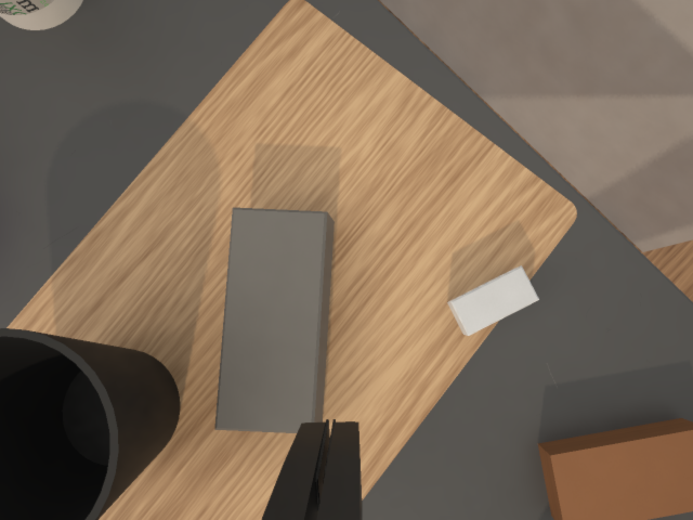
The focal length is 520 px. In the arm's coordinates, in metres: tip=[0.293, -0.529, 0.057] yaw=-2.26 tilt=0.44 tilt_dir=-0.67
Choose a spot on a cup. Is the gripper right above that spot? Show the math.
Cup: at (48, 425)
Spot straight below the gripper: (365, 371)
Error right in the image ≈ -0.157 m
Error up in the image ≈ -0.022 m
Image right, in the arm's axes = (cos(yaw), sin(yaw)) = (cos(-2.26), sin(-2.26)) = (-0.636, -0.772)
Image up, in the arm's axes = (-sin(yaw), cos(yaw)) = (0.772, -0.636)
Move = error right · image right + error up · image up = -0.157 · (-0.636, -0.772) + (-0.022) · (0.772, -0.636) = (0.083, 0.135) m
New position = tip + move = (0.293, -0.529) + (0.083, 0.135) = (0.376, -0.394) m
Distance to move = √(0.083² + 0.135²) = 0.158 m
Lined up (within 0.02 m)? 0.158 ≥ 0.02, so no
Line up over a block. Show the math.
Block: at (275, 321)
Spot straight below the gripper: (365, 371)
Error right in the image ≈ -0.041 m
Error up in the image ≈ 0.027 m
Image right, in the arm's axes = (cos(yaw), sin(yaw)) = (cos(-2.26), sin(-2.26)) = (-0.636, -0.772)
Image up, in the arm's axes = (-sin(yaw), cos(yaw)) = (0.772, -0.636)
Move = error right · image right + error up · image up = -0.041 · (-0.636, -0.772) + 0.027 · (0.772, -0.636) = (0.047, 0.014) m
New position = tip + move = (0.293, -0.529) + (0.047, 0.014) = (0.340, -0.515) m
Distance to move = √(0.047² + 0.014²) = 0.049 m
Already lined up (within 0.02 m)? 0.049 ≥ 0.02, so no
